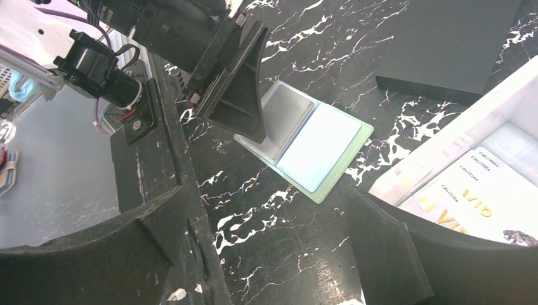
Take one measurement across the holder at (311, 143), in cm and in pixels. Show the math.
Actual size ≈ 10.3 cm
Edges: (276, 171), (325, 103)
Apparent size = √((325 − 276)² + (171 − 103)²) = 84 px
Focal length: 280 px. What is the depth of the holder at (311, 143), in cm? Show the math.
Distance = focal length × actual size / apparent size = 280 × 10.3 / 84 = 34.3 cm
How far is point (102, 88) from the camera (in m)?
0.46
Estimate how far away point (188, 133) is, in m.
0.44
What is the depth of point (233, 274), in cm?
32.0
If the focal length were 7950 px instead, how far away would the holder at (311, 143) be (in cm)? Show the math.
Distance = focal length × actual size / apparent size = 7950 × 10.3 / 84 = 974.8 cm
